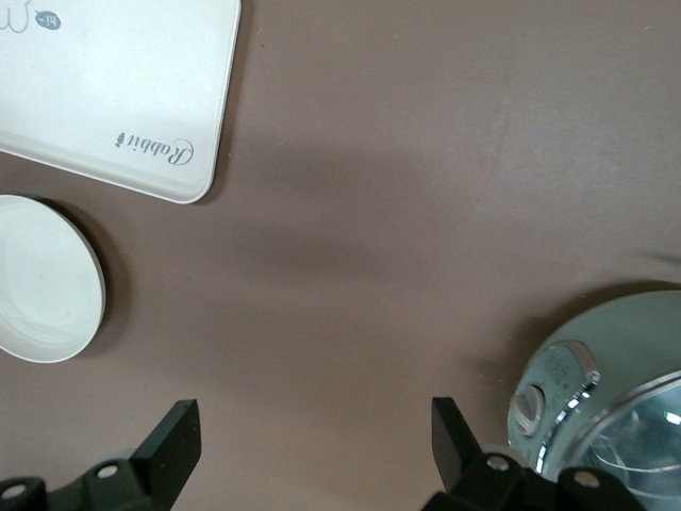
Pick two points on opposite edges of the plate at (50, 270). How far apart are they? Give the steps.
True size ≈ 18.0 cm
Edge pixels: (52, 210), (52, 362)
Apparent size = 362 - 210 = 152 px
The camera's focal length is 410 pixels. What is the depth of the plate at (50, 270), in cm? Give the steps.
Depth = focal length · true size / apparent size = 410 · 18.0 / 152 = 48.6 cm
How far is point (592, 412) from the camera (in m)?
0.271
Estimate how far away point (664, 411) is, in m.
0.307
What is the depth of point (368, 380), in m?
0.439
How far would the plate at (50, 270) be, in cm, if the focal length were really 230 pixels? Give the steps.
Depth = focal length · true size / apparent size = 230 · 18.0 / 152 = 27.2 cm
